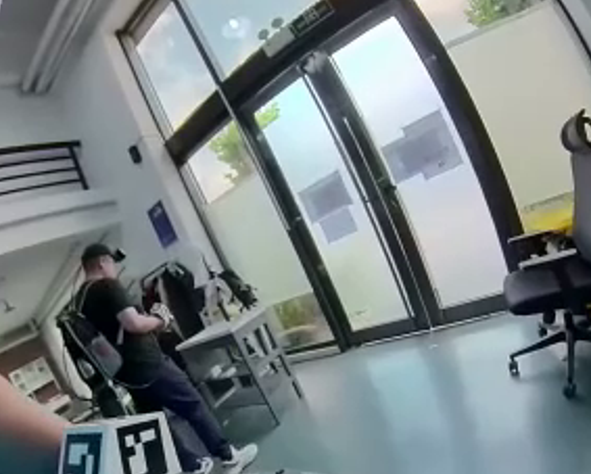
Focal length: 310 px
The camera is separated from the office chair at (569,289) by 1.11 meters.
The camera is separated from the point at (30,180) by 3.19 meters.
The camera is separated from the point at (491,193) by 2.12 meters.
The camera is separated from the point at (308,209) by 2.87 meters.
